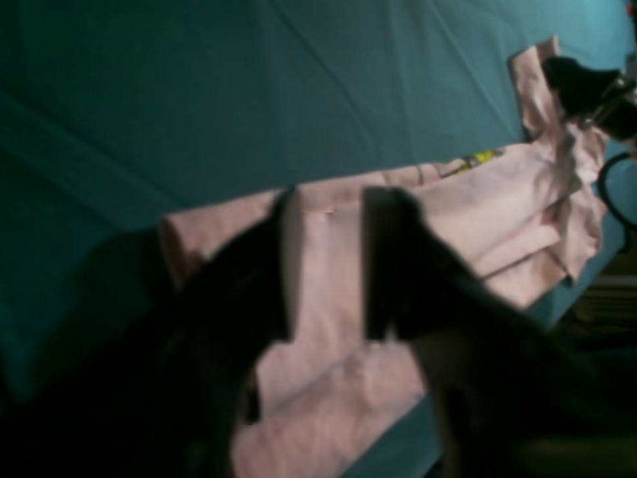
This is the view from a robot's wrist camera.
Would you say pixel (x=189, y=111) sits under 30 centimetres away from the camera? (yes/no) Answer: yes
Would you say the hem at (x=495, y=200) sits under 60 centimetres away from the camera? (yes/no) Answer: yes
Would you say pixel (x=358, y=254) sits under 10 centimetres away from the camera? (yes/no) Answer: no
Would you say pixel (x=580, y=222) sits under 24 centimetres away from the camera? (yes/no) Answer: no
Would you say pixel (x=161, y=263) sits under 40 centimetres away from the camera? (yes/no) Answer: yes
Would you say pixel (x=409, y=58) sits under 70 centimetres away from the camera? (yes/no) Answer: yes
